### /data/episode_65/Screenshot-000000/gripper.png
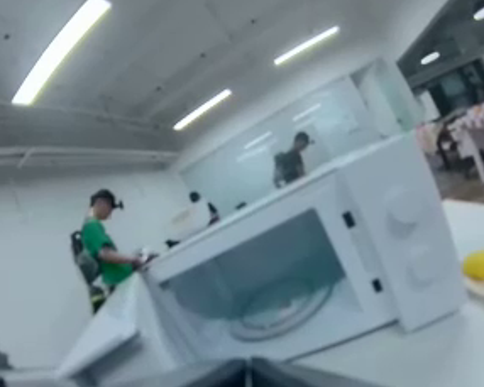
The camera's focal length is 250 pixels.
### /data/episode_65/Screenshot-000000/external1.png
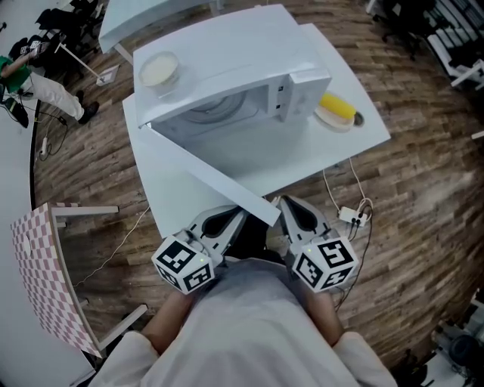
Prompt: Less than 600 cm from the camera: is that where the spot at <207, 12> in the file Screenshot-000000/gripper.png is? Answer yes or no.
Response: Yes

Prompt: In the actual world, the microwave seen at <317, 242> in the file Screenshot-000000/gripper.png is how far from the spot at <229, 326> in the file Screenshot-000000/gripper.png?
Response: My estimate is 26 cm.

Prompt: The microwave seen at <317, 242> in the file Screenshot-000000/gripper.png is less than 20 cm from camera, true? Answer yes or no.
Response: No

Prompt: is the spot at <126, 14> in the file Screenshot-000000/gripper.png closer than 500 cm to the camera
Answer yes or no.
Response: Yes

